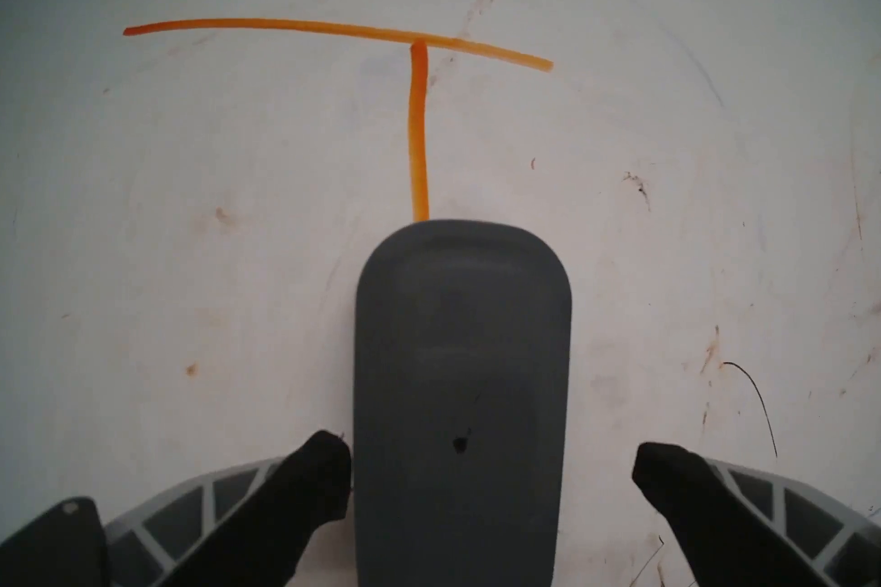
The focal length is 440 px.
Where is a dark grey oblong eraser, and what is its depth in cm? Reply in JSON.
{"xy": [464, 303], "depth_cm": 10.9}
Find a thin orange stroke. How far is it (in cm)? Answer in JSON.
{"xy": [420, 63], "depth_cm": 12.2}
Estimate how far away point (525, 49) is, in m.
0.131
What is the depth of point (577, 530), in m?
0.158
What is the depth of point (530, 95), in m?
0.134
